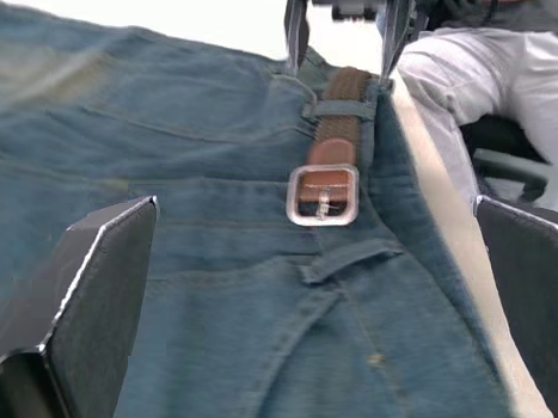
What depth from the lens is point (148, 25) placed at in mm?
509

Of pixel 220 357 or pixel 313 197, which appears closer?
pixel 220 357

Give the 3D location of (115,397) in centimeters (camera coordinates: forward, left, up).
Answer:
(7.9, 2.7, -3.1)

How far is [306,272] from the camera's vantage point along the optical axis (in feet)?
0.888

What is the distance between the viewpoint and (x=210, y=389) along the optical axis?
0.223 m

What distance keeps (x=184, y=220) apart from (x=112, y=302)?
8.62 inches

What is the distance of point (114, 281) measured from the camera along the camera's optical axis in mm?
77

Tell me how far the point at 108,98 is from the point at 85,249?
1.126 ft

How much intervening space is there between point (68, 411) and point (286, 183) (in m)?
0.267

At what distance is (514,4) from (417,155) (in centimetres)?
75.8

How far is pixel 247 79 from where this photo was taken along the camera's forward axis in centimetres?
43.4

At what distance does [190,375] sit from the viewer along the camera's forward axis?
226mm

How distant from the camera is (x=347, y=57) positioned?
1.591ft

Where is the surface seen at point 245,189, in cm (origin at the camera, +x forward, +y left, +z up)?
(32.0, 2.2, 1.4)

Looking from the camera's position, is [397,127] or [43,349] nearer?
[43,349]

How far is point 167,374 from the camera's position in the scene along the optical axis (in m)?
0.225

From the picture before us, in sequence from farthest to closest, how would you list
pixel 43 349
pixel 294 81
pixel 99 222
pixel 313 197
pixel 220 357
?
pixel 294 81 → pixel 313 197 → pixel 220 357 → pixel 99 222 → pixel 43 349

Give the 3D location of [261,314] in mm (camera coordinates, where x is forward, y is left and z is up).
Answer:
(251, 9, -55)

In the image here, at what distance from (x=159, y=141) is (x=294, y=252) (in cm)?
14.2

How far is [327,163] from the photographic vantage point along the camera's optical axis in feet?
1.000

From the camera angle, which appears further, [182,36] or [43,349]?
[182,36]

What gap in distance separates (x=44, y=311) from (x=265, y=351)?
186mm

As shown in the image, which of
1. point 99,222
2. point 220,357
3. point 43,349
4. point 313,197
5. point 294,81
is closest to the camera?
point 43,349
